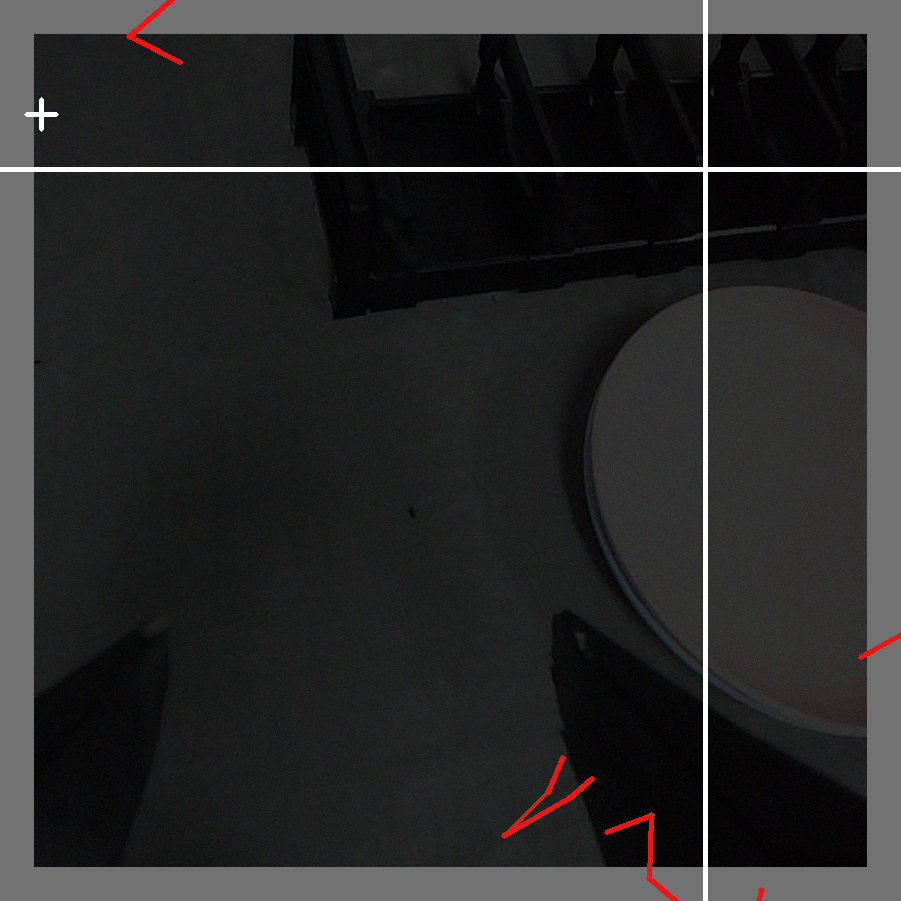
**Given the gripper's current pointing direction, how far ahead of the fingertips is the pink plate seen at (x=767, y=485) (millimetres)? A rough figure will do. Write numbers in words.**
Two hundred twenty-nine millimetres

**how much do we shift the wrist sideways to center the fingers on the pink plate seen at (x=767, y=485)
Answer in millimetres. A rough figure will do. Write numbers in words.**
One hundred eighty-four millimetres to the right

